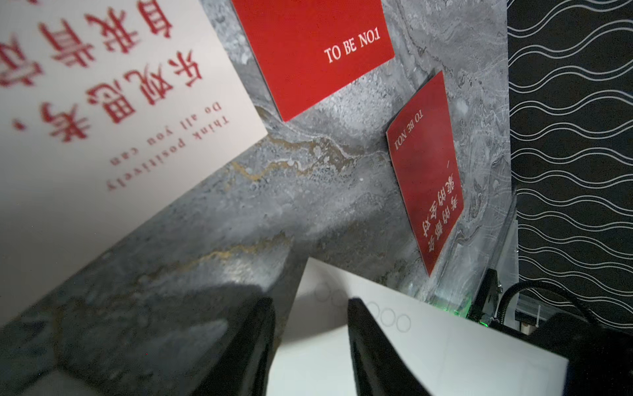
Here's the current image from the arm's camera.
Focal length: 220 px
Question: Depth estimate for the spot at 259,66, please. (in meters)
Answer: Around 0.084 m.

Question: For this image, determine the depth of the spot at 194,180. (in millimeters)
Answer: Around 73 mm.

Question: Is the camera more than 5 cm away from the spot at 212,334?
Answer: Yes.

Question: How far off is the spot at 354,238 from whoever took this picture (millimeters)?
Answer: Around 127 mm.

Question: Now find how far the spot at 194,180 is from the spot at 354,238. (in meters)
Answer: Around 0.089 m.

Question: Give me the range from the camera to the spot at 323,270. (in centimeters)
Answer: Around 10.1 cm.

